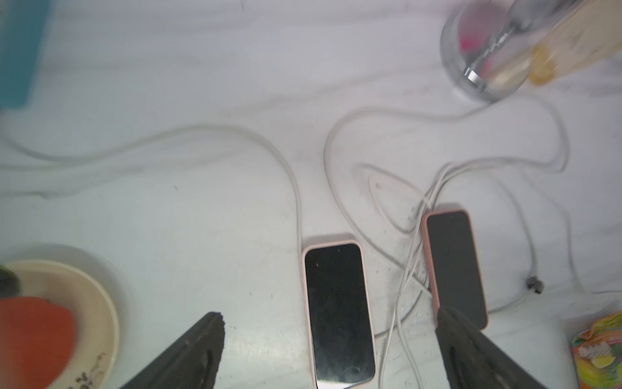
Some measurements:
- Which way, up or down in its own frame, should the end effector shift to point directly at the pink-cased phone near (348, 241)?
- down
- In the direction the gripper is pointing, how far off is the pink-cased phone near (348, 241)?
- ~15.0cm
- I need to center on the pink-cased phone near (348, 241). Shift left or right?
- right
